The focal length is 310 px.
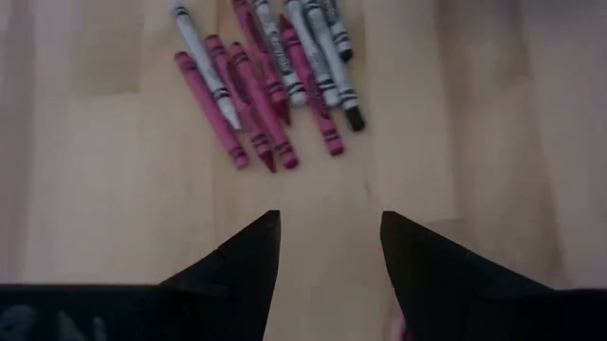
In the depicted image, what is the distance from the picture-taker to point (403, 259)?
0.289ft

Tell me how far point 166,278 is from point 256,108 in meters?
0.106

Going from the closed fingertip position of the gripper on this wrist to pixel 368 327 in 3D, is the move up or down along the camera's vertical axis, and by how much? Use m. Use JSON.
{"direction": "down", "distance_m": 0.061}

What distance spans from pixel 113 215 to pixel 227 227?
0.221ft

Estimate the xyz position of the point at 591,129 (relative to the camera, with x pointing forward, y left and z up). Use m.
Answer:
(0.168, -0.157, 0.024)

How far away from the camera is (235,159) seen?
0.171 meters

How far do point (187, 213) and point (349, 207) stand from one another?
91 millimetres

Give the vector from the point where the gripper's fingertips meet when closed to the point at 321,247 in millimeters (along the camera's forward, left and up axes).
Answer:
(56, 1, -21)

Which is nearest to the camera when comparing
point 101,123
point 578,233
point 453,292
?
point 453,292

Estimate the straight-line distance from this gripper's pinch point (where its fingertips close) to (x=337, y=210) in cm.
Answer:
5.9

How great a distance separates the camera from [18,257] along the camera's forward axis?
0.174 metres

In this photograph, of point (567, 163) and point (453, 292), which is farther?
point (567, 163)

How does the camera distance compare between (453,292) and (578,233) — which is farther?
(578,233)

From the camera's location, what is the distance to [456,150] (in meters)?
0.170

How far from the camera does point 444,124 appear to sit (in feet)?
0.566

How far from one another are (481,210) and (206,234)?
15.0 cm

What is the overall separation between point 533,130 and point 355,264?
0.408 ft

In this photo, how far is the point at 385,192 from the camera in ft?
0.552

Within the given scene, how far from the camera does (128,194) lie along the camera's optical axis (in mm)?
176

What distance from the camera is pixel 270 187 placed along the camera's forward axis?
0.565 ft

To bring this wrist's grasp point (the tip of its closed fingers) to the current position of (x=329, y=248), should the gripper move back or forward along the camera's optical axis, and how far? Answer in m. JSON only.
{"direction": "forward", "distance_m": 0.056}

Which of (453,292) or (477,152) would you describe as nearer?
(453,292)

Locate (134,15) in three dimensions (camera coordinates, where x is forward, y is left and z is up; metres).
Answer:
(0.195, 0.110, 0.101)

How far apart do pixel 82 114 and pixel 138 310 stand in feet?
0.651

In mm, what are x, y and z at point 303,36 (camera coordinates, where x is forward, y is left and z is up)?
(178, 2, 79)

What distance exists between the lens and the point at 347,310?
0.523 feet

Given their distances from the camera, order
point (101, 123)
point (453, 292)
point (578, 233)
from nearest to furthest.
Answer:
point (453, 292), point (578, 233), point (101, 123)
